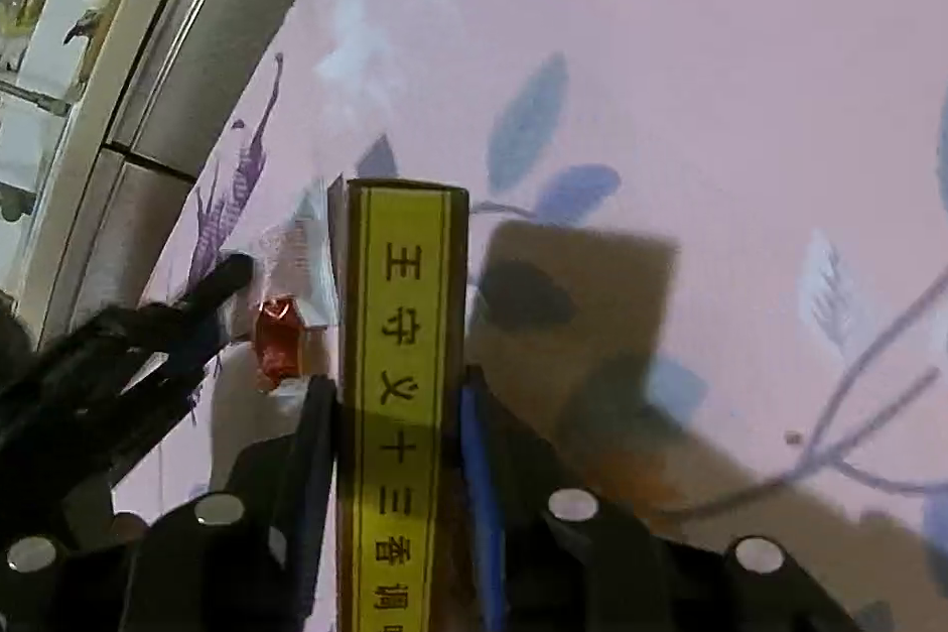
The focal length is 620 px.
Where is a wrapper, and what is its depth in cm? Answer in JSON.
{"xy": [282, 332], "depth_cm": 24.6}
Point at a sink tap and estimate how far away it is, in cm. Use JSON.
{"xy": [29, 94], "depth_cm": 95.0}
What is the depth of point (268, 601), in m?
0.06
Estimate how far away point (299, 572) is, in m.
0.07
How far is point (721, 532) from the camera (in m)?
0.10
